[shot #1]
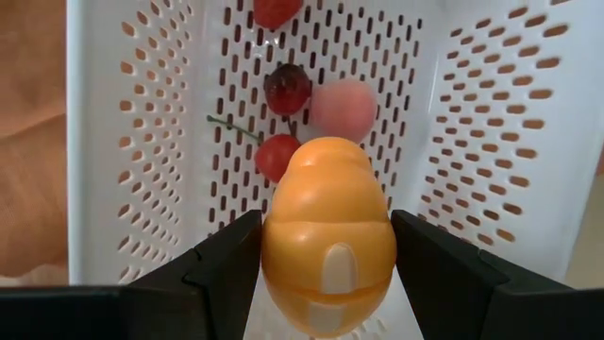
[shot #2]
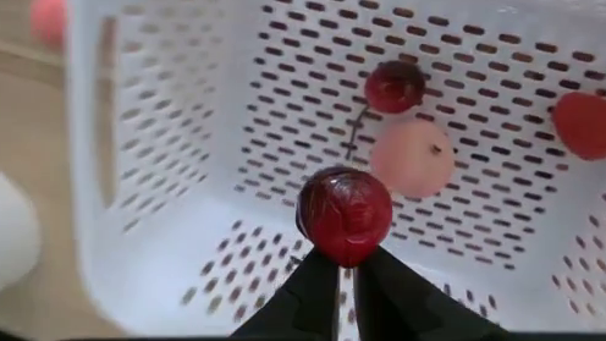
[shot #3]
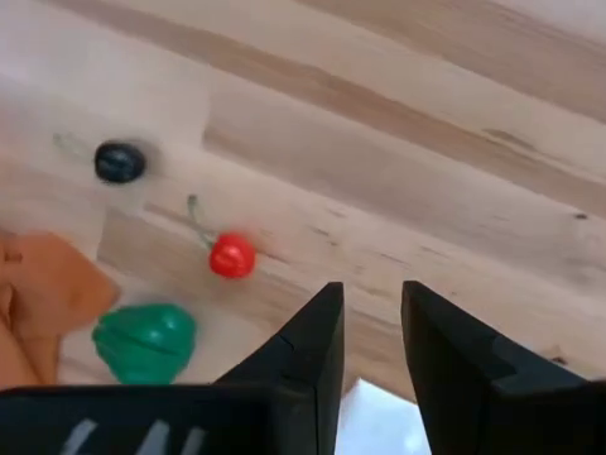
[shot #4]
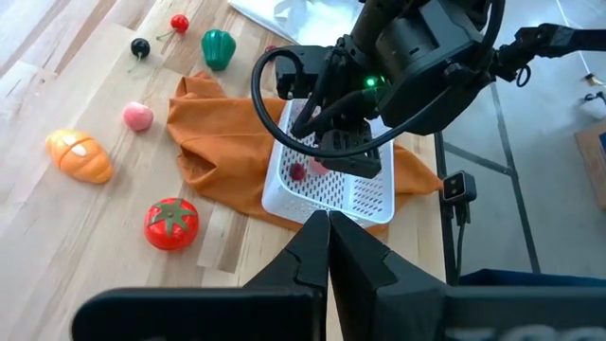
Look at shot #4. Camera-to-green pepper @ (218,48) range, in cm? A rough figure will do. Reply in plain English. The photo places the green pepper @ (218,48) at a depth of 44cm.
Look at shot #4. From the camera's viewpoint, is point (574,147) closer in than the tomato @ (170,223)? No
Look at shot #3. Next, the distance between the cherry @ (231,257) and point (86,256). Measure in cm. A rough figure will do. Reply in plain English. As the crow flies, the cherry @ (231,257) to point (86,256) is 10cm.
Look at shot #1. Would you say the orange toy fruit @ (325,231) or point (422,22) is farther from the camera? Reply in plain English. For the orange toy fruit @ (325,231) versus point (422,22), the deeper object is point (422,22).
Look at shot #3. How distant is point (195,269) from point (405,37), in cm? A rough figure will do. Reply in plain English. distance from point (405,37) to point (195,269) is roughly 18cm
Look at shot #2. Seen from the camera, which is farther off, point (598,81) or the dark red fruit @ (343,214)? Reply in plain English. Between point (598,81) and the dark red fruit @ (343,214), the more distant from the lens is point (598,81).
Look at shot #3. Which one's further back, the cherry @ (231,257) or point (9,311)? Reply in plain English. Between the cherry @ (231,257) and point (9,311), the greater distance from the camera belongs to point (9,311).
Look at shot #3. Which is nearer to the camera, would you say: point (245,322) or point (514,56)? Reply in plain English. The nearer to the camera, of point (245,322) and point (514,56), is point (514,56).
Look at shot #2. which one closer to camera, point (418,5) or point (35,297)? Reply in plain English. Depth-wise, of point (418,5) and point (35,297), the nearer is point (418,5).
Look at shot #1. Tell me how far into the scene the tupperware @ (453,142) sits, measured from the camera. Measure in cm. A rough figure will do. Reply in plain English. The range from the camera to the tupperware @ (453,142) is 15cm.
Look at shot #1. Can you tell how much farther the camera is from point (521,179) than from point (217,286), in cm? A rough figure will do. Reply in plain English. The camera's distance to point (521,179) is greater than its distance to point (217,286) by 5cm.
